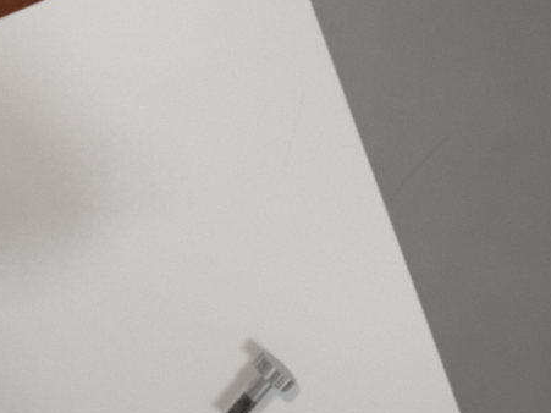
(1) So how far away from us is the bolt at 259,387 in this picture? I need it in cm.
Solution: 24.1
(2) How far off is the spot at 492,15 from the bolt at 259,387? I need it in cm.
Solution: 18.6
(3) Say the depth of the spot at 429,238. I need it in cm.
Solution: 25.7
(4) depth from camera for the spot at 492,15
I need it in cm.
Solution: 25.1
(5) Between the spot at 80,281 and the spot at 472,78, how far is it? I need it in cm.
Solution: 19.1
